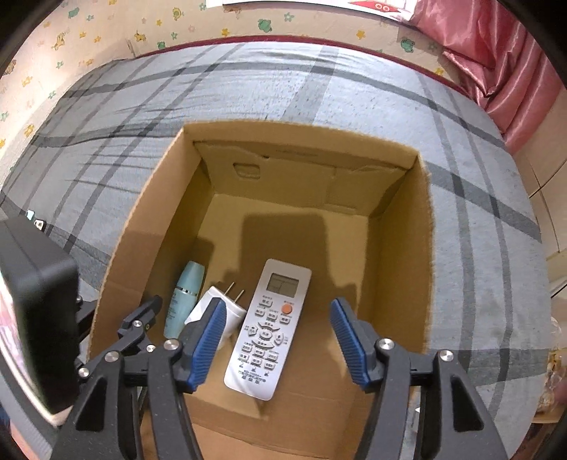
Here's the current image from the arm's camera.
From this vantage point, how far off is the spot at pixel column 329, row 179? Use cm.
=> 20.4 cm
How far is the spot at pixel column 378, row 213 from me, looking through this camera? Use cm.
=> 23.3 cm
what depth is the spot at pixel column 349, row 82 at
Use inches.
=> 15.6 in
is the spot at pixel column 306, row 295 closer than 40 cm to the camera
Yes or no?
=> Yes
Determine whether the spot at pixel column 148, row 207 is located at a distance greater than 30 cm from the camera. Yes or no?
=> No
